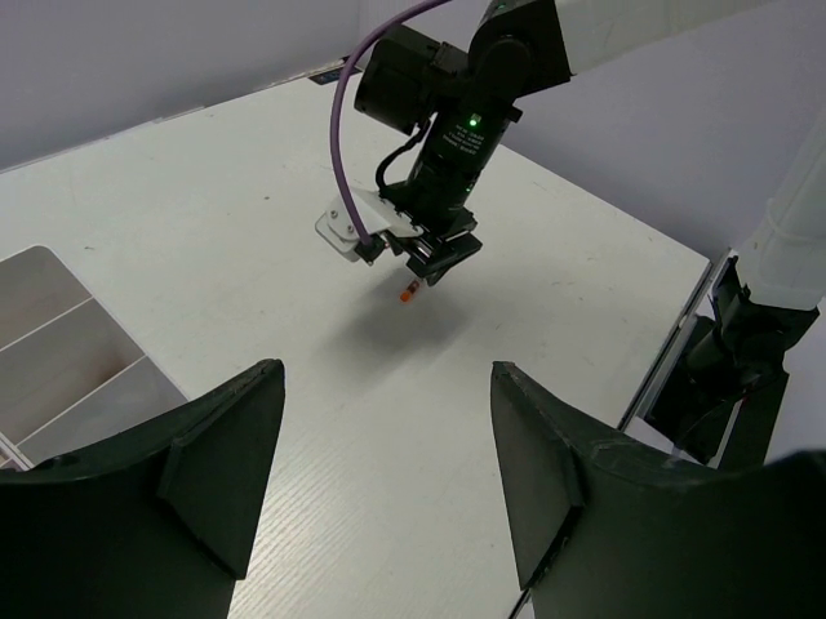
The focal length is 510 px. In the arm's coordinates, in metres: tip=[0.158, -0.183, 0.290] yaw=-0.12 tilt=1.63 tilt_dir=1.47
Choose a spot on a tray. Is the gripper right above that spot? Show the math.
Tray: at (52, 290)
Spot straight below the gripper: (318, 608)
Gap right in the picture ≈ -0.223 m
Gap up in the picture ≈ 0.172 m
Picture right, in the arm's axes = (cos(yaw), sin(yaw)) = (cos(-0.12), sin(-0.12)) = (0.993, -0.120)
Picture up, in the arm's axes = (-sin(yaw), cos(yaw)) = (0.120, 0.993)
Move = gap right * picture right + gap up * picture up = -0.223 * (0.993, -0.120) + 0.172 * (0.120, 0.993) = (-0.201, 0.198) m
New position = tip + move = (0.158, -0.183) + (-0.201, 0.198) = (-0.043, 0.015) m
Distance to move = sqrt((-0.201)^2 + 0.198^2) = 0.282 m
Lined up (within 0.02 m)? 0.282 >= 0.02, so no
